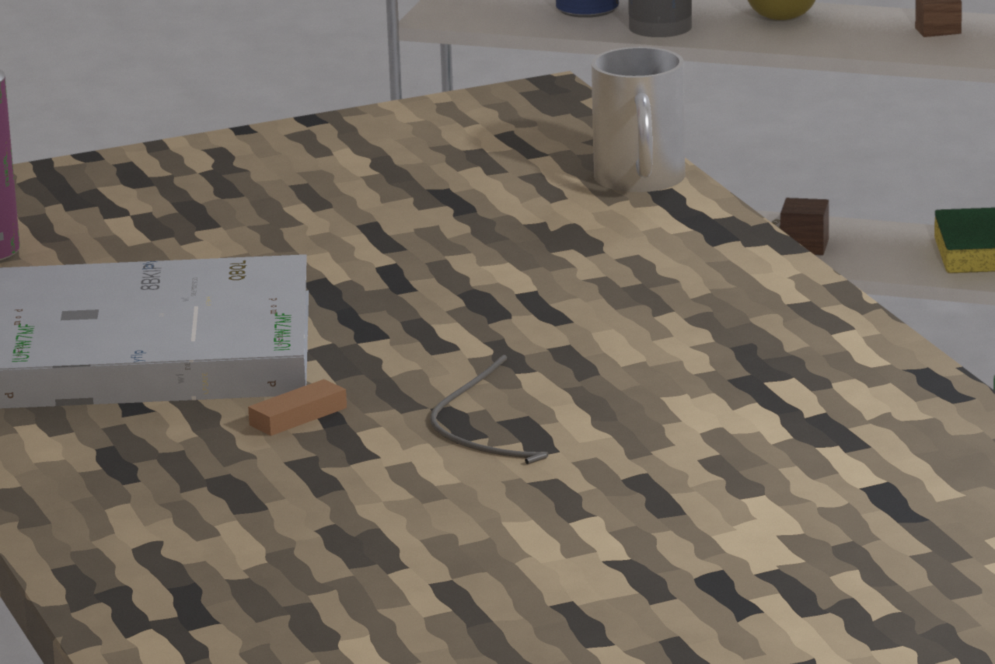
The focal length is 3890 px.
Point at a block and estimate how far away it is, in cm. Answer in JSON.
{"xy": [297, 407], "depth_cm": 240.9}
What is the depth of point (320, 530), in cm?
227.7
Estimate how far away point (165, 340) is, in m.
2.48
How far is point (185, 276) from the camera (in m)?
2.57
